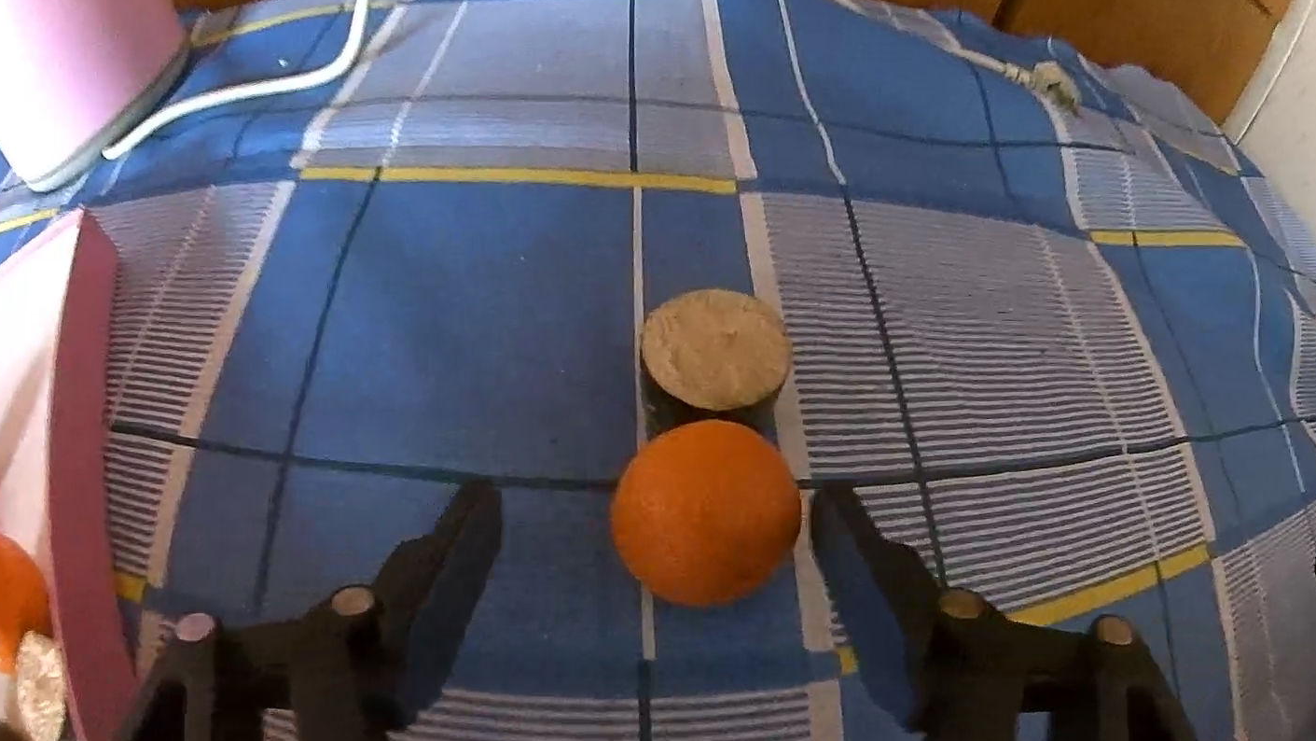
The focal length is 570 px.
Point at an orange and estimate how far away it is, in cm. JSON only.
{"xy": [707, 510], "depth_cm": 10.2}
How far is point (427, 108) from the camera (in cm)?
21.4
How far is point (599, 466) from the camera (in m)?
0.141
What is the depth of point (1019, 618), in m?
0.121
